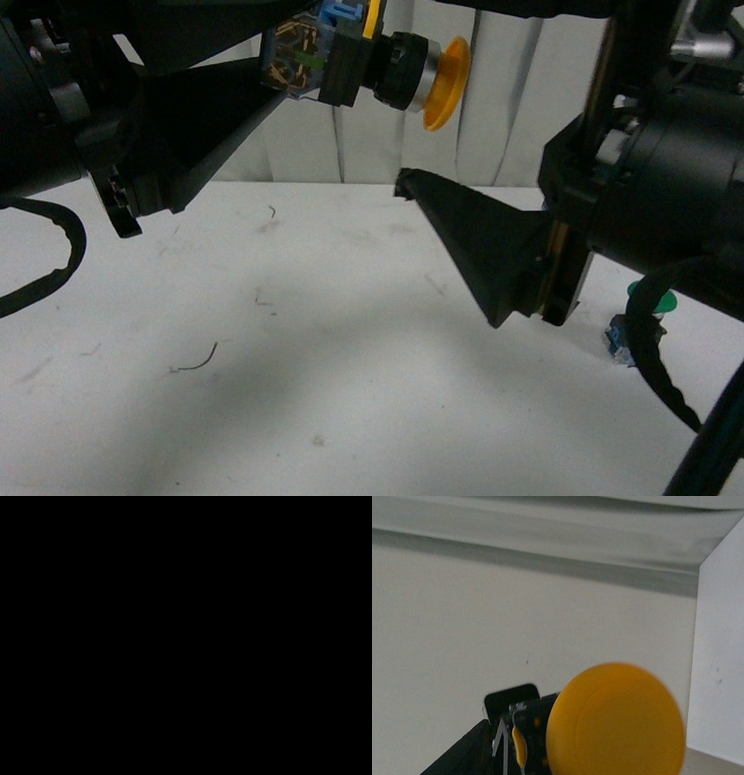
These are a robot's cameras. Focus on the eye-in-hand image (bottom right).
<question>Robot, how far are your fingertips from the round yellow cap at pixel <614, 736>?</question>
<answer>The fingertips are 0.021 m from the round yellow cap at pixel <614, 736>.</answer>
